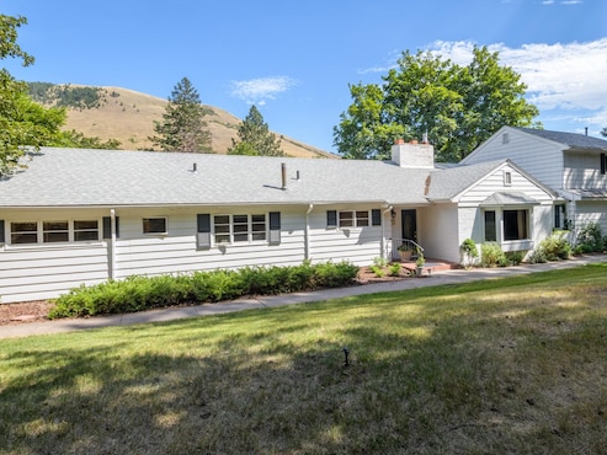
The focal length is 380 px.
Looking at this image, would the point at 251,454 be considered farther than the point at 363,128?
No

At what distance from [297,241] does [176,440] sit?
11.3 metres

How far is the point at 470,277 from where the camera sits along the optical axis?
42.9 feet

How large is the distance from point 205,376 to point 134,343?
2.15m

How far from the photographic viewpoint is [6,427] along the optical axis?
133 inches

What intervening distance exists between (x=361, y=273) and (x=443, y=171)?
8.07 metres

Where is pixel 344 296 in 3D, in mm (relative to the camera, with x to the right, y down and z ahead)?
(1126, 1905, 10523)

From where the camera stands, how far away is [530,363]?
3953 millimetres

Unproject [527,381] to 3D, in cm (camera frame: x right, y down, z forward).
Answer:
(214, 147, 364)

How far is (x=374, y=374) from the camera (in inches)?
158

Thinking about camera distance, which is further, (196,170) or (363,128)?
(363,128)

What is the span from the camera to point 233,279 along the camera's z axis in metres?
10.9

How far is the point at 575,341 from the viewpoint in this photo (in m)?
4.38

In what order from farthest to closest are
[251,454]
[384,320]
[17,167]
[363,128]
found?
1. [363,128]
2. [17,167]
3. [384,320]
4. [251,454]

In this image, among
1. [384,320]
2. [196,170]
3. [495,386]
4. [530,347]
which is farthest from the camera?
[196,170]

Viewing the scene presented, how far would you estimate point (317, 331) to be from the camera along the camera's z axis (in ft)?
18.1

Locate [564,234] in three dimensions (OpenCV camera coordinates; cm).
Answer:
(1196, 29, 1723)

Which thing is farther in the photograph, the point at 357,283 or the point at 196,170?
the point at 196,170

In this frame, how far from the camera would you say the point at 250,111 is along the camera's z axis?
5951 centimetres

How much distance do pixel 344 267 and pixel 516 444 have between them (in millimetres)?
9419

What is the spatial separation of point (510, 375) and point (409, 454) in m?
1.59

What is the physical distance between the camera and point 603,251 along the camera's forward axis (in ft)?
61.1

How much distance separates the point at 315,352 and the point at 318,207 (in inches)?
402
